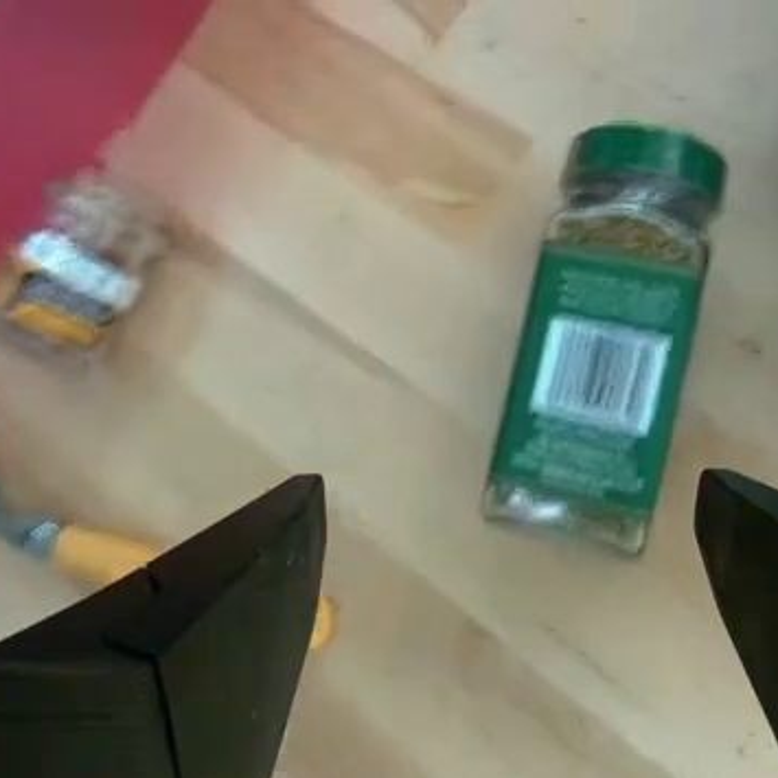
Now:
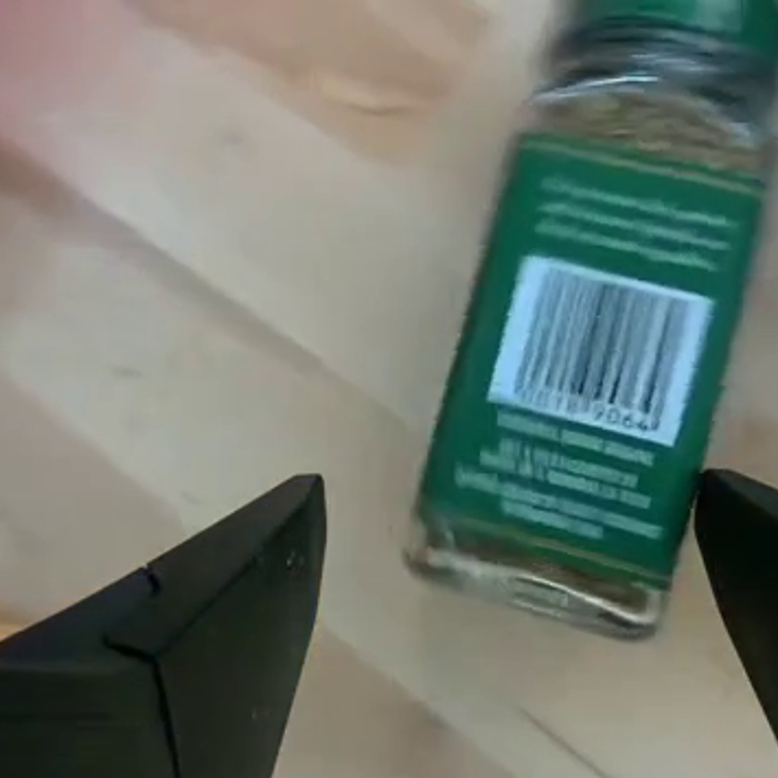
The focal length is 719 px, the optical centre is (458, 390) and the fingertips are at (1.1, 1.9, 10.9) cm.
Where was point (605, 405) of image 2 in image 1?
[603, 411]
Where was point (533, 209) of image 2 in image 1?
[555, 289]
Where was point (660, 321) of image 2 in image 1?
[637, 358]
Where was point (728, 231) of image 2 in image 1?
[679, 301]
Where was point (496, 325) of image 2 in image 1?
[534, 361]
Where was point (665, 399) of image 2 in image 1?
[641, 408]
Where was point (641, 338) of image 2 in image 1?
[624, 369]
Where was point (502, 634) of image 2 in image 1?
[538, 562]
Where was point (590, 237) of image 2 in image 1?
[591, 306]
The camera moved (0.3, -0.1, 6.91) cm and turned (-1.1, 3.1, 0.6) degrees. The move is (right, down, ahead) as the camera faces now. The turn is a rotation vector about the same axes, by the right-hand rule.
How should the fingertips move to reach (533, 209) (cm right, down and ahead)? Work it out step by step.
Same point in image 1: (555, 289)
Lens distortion: small
Without the rotation = (555, 289) rotated by (1.1, -3.1, -0.6) degrees = (515, 275)
Disparity in y = 275 - 209 = 66 px
Pixels from centre = 275 - 390 = -115 px
Depth = (focal length * move down - pixels from centre * move ahead) / disparity = (719 * (-0.1) - (-115) * 6.91) / 66 = (-71.9 - (-794.65)) / 66 = 722.75 / 66 = 11.0 cm
Right of the camera = (x - centre x) * depth / focal length = (533 - 458) * 11.0 / 719 = 1.1 cm
Down from the camera = (y - centre y) * depth / focal length = (209 - 390) * 11.0 / 719 = -2.8 cm
Offset = (right, down, depth) - fingertips = (1.1, -2.8, 11.0) - (1.1, 1.9, 10.9) = (0.0, -4.7, 0.1) cm
Between the fingers? no
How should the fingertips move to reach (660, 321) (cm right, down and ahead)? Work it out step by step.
Same point in image 1: (637, 358)
Lens distortion: small
Without the rotation = (637, 358) rotated by (1.1, -3.1, -0.6) degrees = (596, 343)
Disparity in x = 596 - 660 = -64 px
Pixels from centre = 596 - 458 = 138 px
Depth = (focal length * move right - pixels from centre * move ahead) / disparity = (719 * 0.3 - 138 * 6.91) / (-64) = (215.7 - 953.58) / (-64) = -737.88 / (-64) = 11.5 cm
Right of the camera = (x - centre x) * depth / focal length = (660 - 458) * 11.5 / 719 = 3.2 cm
Down from the camera = (y - centre y) * depth / focal length = (321 - 390) * 11.5 / 719 = -1.1 cm
Offset = (right, down, depth) - fingertips = (3.2, -1.1, 11.5) - (1.1, 1.9, 10.9) = (2.1, -3.0, 0.6) cm
Between the fingers? no
